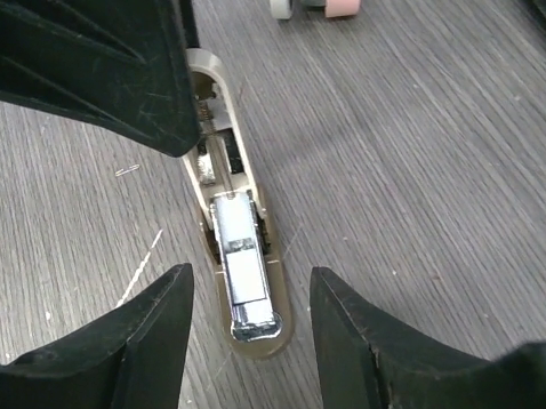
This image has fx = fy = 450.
further back: pixel (318, 154) or pixel (411, 311): pixel (318, 154)
depth to pixel (232, 206) (cm): 17.2
proximity winner pixel (315, 61) vs pixel (192, 347): pixel (192, 347)
viewer distance to pixel (478, 302) (cm): 16.8
pixel (292, 361) camera depth (cm): 16.8
straight-line distance pixel (318, 154) to pixel (315, 61) (cm): 5.1
Euclidean pixel (232, 206)–pixel (478, 302) (cm): 9.9
